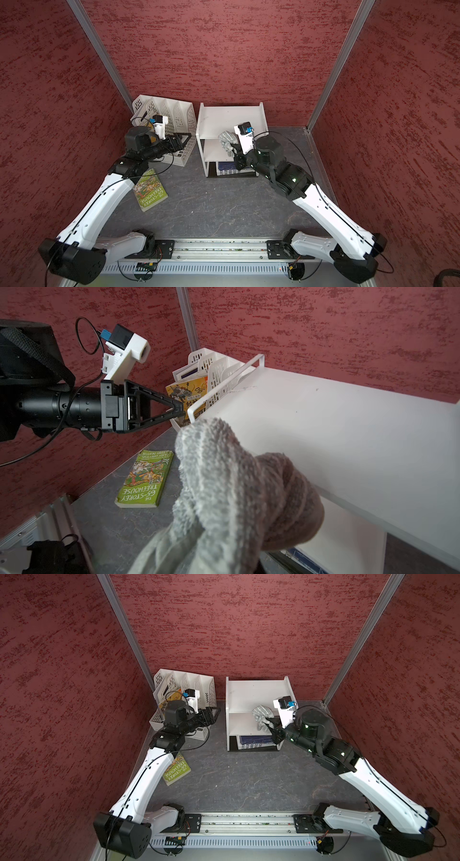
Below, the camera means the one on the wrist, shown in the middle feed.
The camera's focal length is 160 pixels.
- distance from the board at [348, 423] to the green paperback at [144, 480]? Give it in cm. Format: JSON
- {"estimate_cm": 59.3}
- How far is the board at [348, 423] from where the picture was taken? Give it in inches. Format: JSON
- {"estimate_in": 8.0}
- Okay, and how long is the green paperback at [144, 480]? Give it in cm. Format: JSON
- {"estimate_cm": 19.7}
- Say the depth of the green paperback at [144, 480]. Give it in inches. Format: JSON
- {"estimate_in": 22.0}
